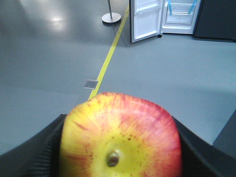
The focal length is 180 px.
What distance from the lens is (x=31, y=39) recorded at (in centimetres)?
241.9

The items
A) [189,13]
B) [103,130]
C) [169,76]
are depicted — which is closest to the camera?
[103,130]

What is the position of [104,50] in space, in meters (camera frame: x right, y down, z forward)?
(-0.142, -0.370, 2.096)

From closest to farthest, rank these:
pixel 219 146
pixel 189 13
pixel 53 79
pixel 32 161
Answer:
pixel 32 161
pixel 219 146
pixel 53 79
pixel 189 13

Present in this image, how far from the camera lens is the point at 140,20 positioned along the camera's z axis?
1.895 m

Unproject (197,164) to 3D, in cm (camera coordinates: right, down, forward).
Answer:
(3.2, 3.3, 7.4)

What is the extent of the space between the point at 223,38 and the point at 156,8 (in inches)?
33.25

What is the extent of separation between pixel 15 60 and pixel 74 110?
2.355 metres

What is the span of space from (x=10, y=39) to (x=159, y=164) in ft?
9.389

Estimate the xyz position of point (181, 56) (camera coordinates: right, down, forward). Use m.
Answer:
(0.672, -0.281, 1.904)

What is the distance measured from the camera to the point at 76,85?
1743 mm

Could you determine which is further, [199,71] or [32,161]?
[199,71]

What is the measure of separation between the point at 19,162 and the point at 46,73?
1.981 metres

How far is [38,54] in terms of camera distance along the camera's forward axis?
2.168m

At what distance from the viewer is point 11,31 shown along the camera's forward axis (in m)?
2.649

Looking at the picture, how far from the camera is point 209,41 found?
2.023 m

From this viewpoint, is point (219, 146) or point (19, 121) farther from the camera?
point (19, 121)

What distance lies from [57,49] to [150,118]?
2284 mm

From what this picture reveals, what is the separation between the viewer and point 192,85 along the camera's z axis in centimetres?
161.0

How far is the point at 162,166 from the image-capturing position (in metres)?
0.087

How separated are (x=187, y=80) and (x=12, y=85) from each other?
5.580 feet

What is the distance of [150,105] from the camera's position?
98 millimetres

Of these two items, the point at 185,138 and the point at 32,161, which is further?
the point at 185,138
